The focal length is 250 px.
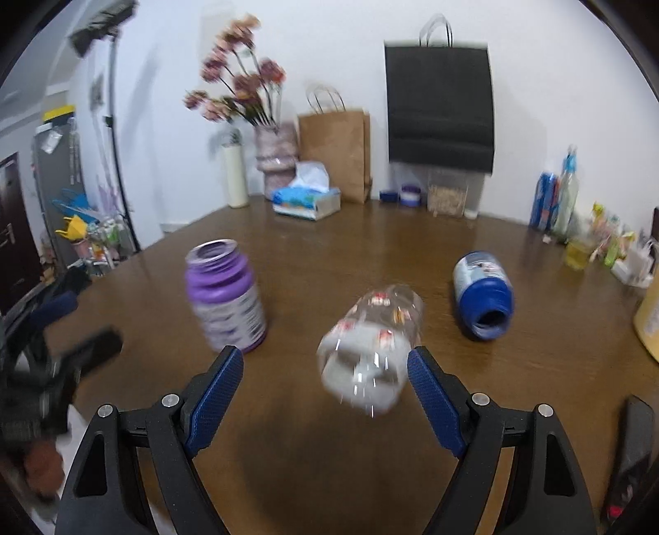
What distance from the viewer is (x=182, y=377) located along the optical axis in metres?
0.202

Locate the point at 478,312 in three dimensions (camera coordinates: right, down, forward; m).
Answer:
(0.140, 0.030, 0.201)

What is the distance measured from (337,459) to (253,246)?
1.251 feet

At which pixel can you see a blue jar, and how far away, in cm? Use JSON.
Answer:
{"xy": [484, 296], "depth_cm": 20.4}

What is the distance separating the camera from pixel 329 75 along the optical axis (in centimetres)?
56.3

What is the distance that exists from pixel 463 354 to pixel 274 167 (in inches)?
26.23

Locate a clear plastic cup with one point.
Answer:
(373, 348)

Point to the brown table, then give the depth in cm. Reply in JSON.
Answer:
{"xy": [330, 453], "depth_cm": 14.6}

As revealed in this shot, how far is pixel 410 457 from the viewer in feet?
0.449

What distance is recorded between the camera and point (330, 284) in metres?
0.329

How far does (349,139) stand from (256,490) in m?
0.715

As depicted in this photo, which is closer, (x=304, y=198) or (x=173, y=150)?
(x=304, y=198)

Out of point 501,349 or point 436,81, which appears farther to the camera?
point 436,81

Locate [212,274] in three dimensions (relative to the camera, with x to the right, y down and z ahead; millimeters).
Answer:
(-91, -4, 189)

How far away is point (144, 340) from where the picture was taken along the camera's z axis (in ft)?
0.795

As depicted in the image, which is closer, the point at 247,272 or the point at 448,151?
the point at 247,272

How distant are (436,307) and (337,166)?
1.697ft

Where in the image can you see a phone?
[630,449]

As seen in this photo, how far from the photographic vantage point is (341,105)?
0.607m

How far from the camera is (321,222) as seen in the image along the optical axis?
21.07 inches

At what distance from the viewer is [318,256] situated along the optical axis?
0.399 meters
